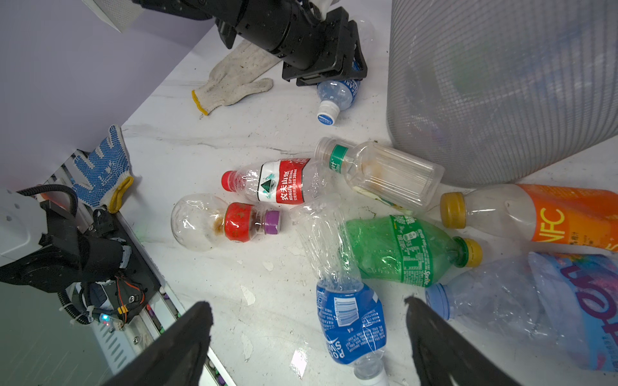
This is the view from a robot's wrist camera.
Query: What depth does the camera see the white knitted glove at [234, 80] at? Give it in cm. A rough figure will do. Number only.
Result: 44
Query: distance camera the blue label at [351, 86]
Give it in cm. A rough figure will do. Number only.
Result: 32
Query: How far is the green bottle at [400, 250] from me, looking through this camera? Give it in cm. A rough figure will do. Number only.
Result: 23
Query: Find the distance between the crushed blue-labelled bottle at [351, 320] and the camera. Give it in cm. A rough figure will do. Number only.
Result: 22
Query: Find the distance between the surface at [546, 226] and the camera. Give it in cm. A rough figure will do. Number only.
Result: 21
